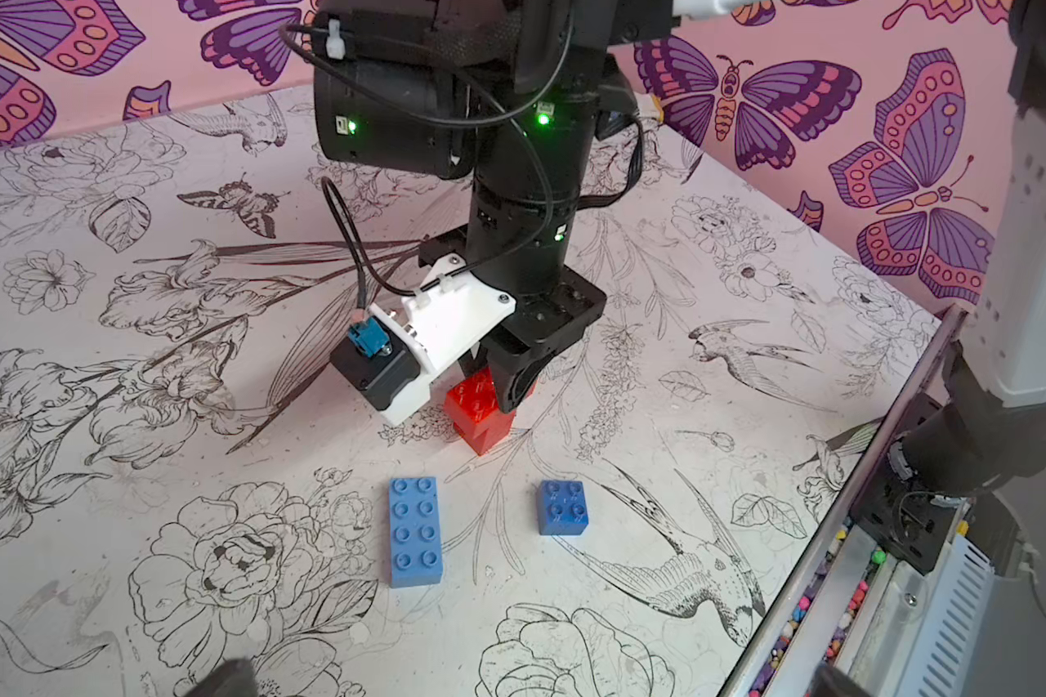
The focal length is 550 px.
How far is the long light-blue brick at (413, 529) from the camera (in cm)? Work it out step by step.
Physical span ≈ 6.6 cm
Opposite edges: (411, 478), (416, 586)
Span in pixels = sqrt((416 - 411)^2 + (586 - 478)^2) = 108 px
Depth = focal length * physical span / span in pixels = 550 * 6.6 / 108 = 33.6 cm
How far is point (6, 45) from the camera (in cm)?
47.5
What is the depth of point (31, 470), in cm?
34.2
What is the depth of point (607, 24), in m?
0.205
